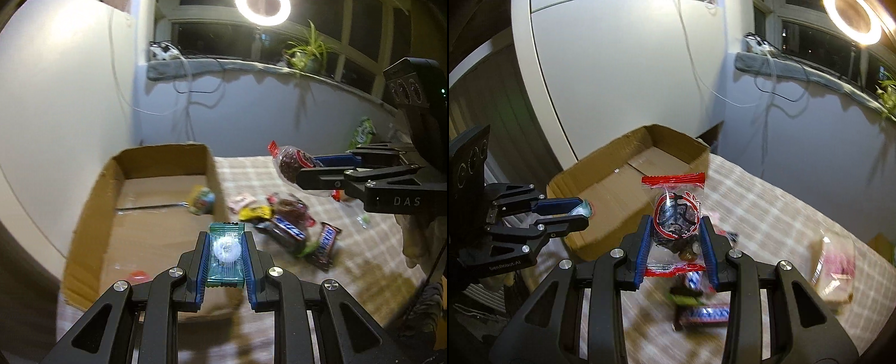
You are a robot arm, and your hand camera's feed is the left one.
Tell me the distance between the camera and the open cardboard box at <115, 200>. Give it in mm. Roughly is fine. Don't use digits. Two hundred fifty-nine millimetres.
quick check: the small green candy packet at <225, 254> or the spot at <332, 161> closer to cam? The small green candy packet at <225, 254>.
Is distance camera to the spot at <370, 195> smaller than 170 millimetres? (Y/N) Y.
